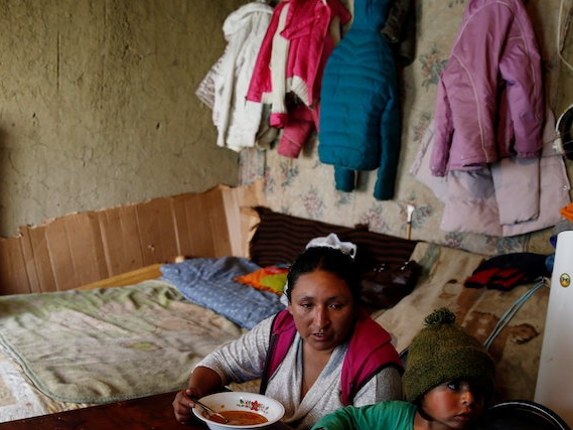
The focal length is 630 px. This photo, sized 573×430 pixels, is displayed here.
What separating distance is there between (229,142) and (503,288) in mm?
2238

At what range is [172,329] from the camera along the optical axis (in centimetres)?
326

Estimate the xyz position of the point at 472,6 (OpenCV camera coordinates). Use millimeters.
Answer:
(856, -954, 2989)

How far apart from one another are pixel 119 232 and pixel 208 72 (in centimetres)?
128

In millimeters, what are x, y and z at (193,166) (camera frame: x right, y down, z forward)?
(-671, -345, 4555)

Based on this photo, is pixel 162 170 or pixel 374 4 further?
pixel 162 170

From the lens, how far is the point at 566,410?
6.65 feet

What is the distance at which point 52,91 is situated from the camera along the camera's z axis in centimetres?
400

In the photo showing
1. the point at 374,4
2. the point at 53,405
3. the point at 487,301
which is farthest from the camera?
the point at 374,4

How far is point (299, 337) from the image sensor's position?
1.70 meters

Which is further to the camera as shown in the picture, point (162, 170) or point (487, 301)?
point (162, 170)

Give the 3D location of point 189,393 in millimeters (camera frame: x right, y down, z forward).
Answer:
(-229, 422, 1455)

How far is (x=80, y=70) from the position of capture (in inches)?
161

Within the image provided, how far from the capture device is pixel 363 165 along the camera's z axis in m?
3.45

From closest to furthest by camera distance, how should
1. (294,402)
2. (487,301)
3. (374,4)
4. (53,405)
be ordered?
(294,402) < (53,405) < (487,301) < (374,4)

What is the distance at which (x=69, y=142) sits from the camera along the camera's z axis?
4084 mm

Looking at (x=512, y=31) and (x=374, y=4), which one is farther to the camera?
(x=374, y=4)

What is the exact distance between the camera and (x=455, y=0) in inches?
127

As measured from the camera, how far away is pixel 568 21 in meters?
2.73

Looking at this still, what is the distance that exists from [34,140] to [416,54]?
2375 millimetres

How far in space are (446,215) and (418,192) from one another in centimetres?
34

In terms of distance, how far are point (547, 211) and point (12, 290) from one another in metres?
3.14

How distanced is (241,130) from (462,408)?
123 inches
